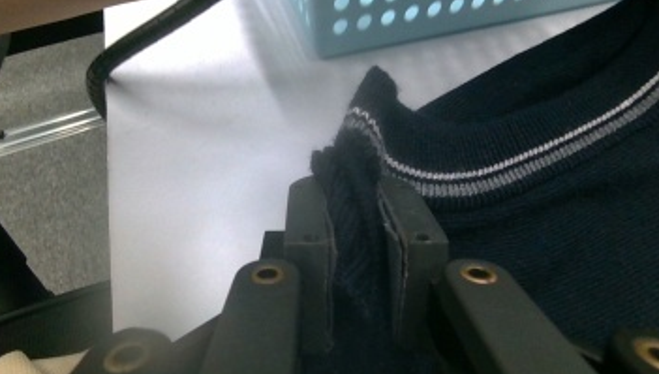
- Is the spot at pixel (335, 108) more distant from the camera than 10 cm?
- Yep.
